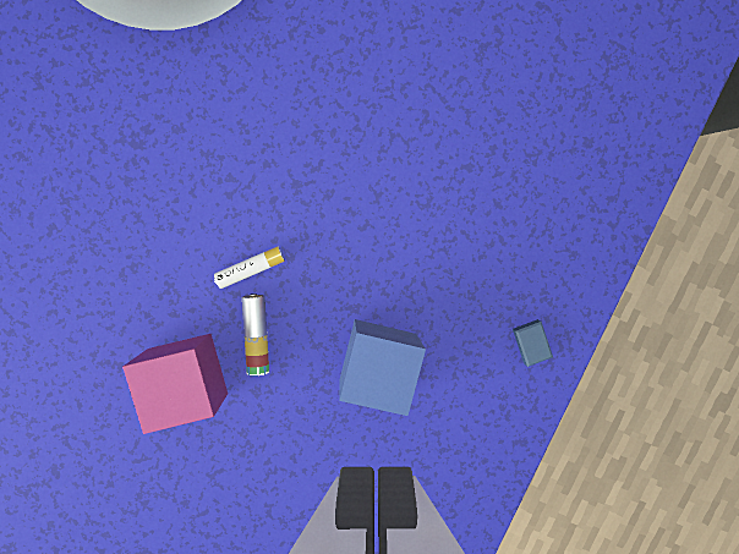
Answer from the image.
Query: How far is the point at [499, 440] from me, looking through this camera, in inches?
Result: 14.8
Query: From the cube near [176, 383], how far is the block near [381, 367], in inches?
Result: 4.6
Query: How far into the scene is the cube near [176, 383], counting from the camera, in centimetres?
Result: 31.8
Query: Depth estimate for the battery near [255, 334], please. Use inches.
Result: 13.6
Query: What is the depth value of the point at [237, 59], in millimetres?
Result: 339
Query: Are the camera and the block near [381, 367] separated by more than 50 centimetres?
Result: No
